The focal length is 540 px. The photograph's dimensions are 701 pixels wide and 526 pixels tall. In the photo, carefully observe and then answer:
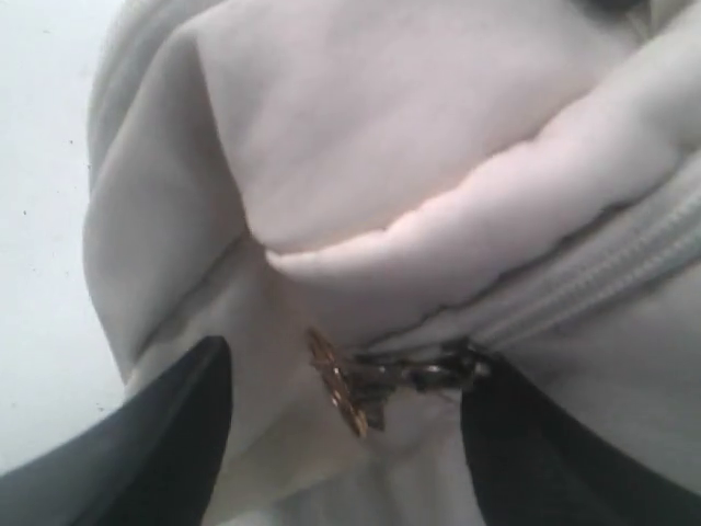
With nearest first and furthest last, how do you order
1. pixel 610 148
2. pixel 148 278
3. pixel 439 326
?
pixel 610 148 → pixel 439 326 → pixel 148 278

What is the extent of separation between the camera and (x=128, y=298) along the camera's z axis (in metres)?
0.132

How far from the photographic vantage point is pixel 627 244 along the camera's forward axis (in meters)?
0.083

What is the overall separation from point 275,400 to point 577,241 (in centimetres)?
9.0

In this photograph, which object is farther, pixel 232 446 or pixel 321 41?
pixel 232 446

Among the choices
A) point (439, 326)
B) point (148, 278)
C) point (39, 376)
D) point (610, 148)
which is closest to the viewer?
point (610, 148)

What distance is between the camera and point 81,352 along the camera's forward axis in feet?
0.872

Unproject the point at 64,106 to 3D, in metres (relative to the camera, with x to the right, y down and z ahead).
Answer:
(-0.155, -0.073, 0.296)

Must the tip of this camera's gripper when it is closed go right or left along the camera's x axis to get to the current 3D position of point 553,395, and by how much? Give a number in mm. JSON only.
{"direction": "right", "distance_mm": 40}

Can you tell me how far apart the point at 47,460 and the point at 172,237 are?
0.203 ft

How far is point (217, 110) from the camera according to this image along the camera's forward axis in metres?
0.105

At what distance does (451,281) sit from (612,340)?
29 mm

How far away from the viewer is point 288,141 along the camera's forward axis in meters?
0.101

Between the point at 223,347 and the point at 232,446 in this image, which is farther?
the point at 232,446

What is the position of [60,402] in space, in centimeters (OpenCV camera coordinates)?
(-13.9, 7.8, 26.2)

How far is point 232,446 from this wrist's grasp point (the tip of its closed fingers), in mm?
44

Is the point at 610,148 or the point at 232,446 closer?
the point at 610,148

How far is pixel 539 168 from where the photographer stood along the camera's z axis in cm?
8.3

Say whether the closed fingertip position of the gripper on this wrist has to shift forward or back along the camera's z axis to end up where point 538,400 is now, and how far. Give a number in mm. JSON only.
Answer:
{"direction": "back", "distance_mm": 27}

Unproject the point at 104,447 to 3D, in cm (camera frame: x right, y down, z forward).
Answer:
(-3.3, 2.8, 7.4)

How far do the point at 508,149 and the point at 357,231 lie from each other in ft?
0.095

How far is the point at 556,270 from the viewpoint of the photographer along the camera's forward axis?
88mm

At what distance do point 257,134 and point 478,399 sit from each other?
0.220ft

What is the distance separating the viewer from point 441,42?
0.098 m

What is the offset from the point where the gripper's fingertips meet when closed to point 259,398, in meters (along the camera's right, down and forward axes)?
(-0.023, 0.009, 0.020)

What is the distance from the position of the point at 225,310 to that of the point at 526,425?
73 millimetres

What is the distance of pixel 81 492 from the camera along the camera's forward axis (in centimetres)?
6.3
